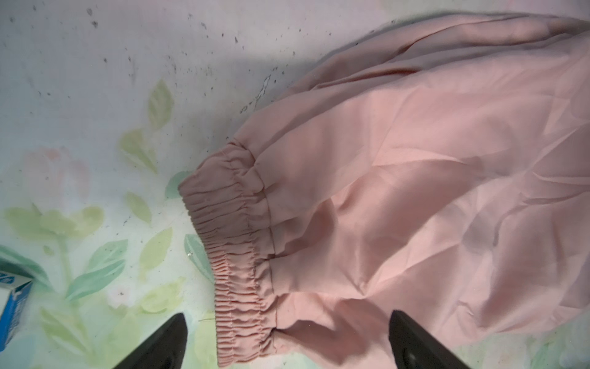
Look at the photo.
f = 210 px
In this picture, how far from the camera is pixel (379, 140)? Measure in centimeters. roughly 15.5 cm
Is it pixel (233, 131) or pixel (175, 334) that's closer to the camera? pixel (175, 334)
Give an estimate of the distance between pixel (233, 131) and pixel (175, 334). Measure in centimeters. roughly 12.7 cm
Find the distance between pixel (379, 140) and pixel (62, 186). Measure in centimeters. roughly 22.4 cm
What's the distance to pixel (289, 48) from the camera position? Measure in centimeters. roughly 16.1 cm
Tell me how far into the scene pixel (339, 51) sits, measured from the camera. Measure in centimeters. roughly 17.2 cm
